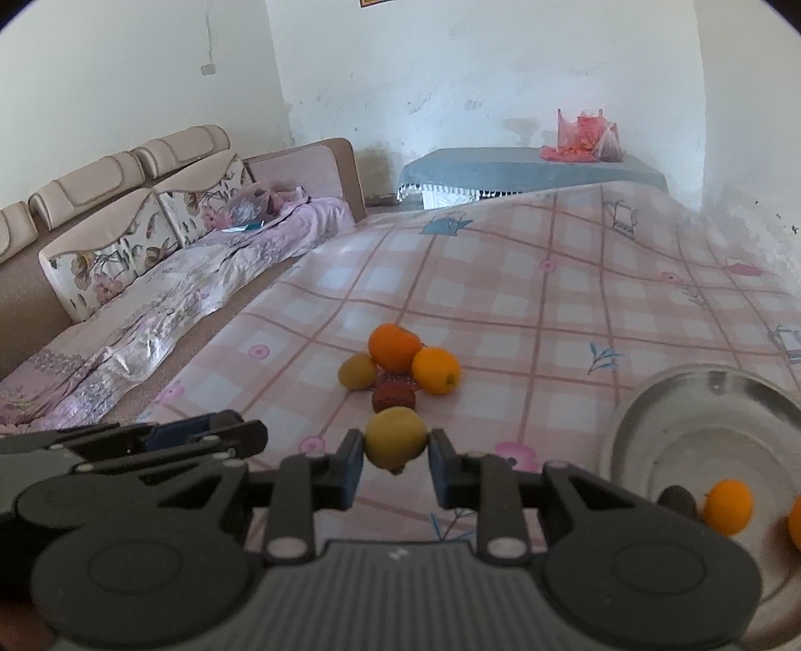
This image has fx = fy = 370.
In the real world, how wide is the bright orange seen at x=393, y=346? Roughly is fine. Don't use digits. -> four centimetres
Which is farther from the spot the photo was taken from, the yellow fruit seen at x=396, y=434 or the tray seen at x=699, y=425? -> the tray
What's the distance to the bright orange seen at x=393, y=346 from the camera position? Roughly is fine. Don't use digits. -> twenty-seven centimetres
